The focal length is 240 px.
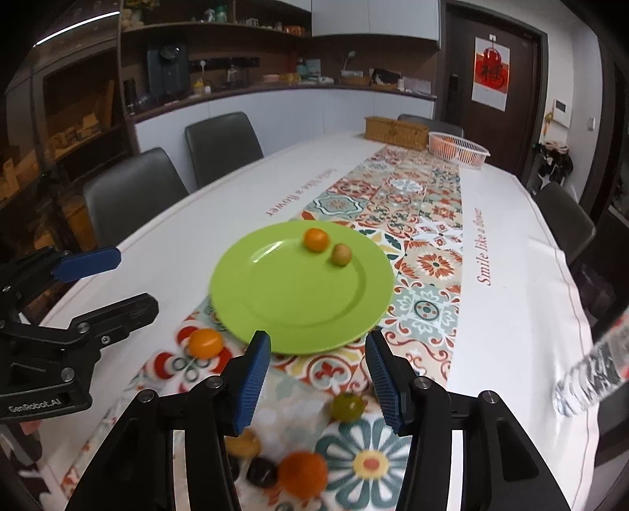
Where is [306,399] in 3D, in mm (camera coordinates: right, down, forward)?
(-10, 116, 196)

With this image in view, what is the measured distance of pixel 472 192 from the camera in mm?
544

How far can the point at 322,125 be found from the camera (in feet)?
5.765

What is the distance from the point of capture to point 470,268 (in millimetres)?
321

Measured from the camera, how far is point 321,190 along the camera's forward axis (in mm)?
503

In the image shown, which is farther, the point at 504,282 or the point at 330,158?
the point at 330,158

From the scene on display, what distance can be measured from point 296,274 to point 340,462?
221 mm

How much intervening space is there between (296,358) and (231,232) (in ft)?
0.837

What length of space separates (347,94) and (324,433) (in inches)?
82.59

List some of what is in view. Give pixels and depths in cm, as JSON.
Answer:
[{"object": "yellow-green fruit", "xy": [346, 407], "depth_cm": 17.1}, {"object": "green plate", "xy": [274, 298], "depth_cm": 27.8}, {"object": "brown round fruit", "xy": [341, 254], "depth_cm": 30.6}]

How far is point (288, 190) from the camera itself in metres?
0.504

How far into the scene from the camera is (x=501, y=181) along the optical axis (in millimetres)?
664

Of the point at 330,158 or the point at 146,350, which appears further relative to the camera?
the point at 330,158

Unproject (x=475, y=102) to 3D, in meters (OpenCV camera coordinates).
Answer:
(1.393, -1.484, 1.410)

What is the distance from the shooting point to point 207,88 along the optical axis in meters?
1.075

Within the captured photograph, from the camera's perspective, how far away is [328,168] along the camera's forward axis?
61.1 cm

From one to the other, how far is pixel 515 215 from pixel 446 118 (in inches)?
72.34

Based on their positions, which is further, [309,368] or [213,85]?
[213,85]
